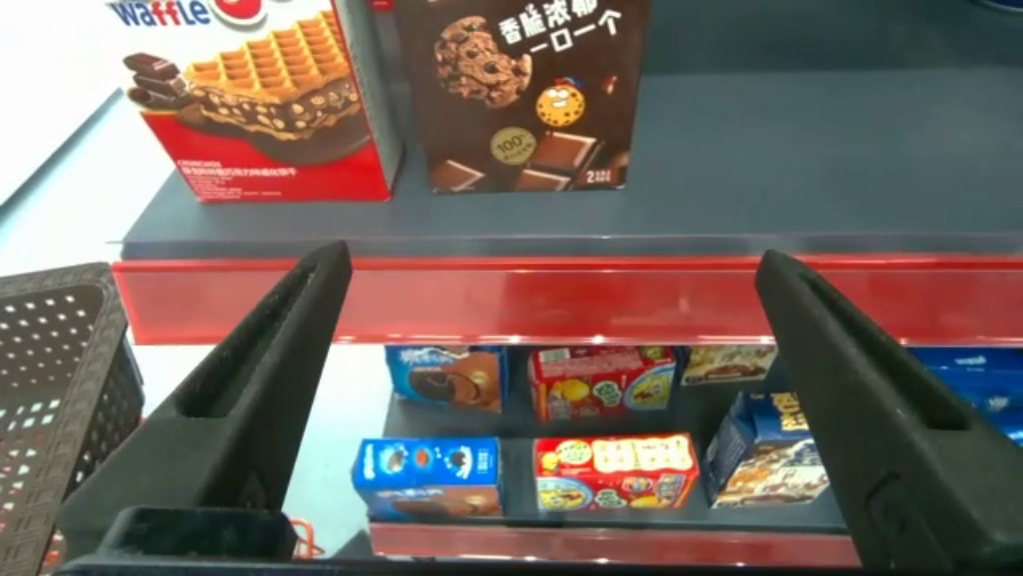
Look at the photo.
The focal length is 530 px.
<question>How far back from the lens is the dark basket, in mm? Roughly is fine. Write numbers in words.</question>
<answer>two hundred ninety-eight millimetres</answer>
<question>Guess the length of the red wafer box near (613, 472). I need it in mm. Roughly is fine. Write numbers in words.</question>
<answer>one hundred thirty-eight millimetres</answer>
